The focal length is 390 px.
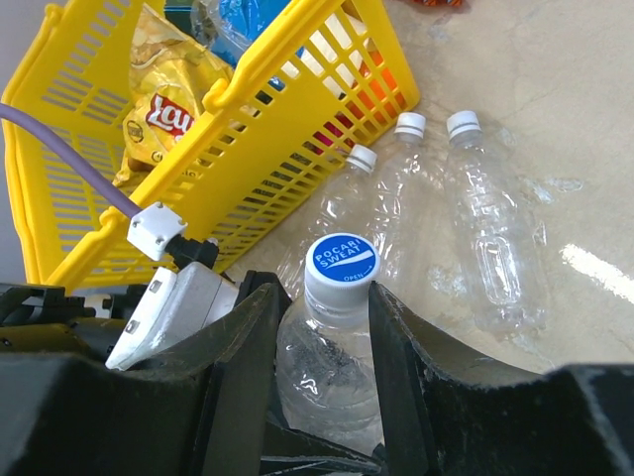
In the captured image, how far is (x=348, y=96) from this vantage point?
1.208ft

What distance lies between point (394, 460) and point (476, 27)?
1.560 feet

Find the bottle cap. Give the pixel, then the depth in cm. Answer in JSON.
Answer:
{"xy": [342, 262], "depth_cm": 15.0}

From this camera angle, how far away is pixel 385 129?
458 mm

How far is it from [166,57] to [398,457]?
0.389m

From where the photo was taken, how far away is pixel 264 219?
1.646 ft

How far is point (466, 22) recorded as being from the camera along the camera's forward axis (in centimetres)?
44.0

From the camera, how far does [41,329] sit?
195mm

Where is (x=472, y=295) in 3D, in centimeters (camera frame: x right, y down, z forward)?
(15.1, 5.2, 39.9)

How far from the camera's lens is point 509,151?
39.8 cm

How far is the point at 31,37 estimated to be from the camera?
0.514 metres

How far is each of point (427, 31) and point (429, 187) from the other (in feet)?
0.641

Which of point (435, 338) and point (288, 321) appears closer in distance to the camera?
point (435, 338)

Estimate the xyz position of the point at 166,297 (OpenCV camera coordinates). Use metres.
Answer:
(-0.063, 0.021, 0.155)

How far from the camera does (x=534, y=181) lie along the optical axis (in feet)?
1.254

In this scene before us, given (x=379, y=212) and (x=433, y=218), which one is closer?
(x=433, y=218)

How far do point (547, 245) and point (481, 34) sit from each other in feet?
0.804

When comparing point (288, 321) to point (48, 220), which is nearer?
point (288, 321)
